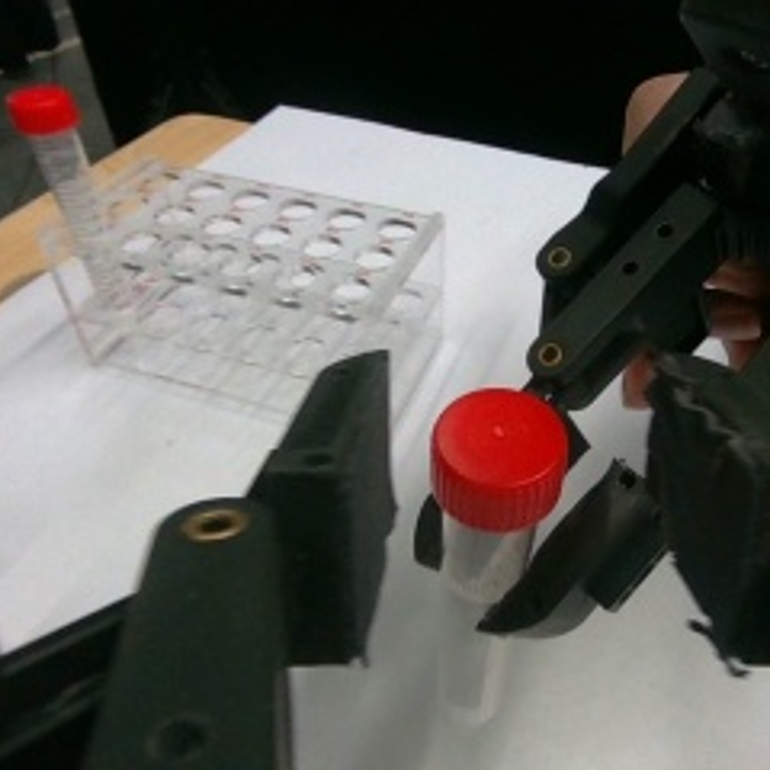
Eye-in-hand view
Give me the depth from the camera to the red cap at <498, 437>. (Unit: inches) 4
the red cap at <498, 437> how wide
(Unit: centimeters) 2
